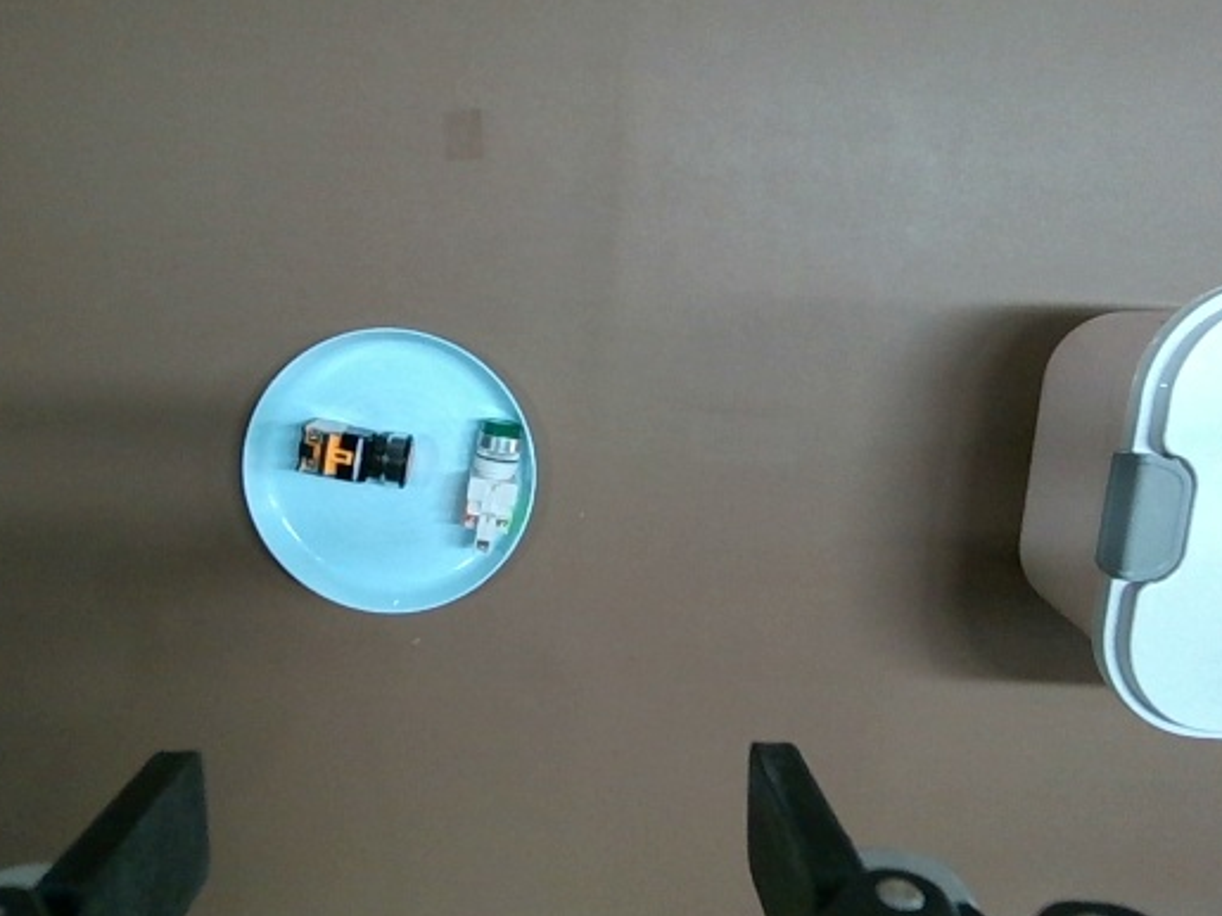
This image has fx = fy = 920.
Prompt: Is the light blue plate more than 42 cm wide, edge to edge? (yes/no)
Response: no

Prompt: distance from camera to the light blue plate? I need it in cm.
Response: 60 cm

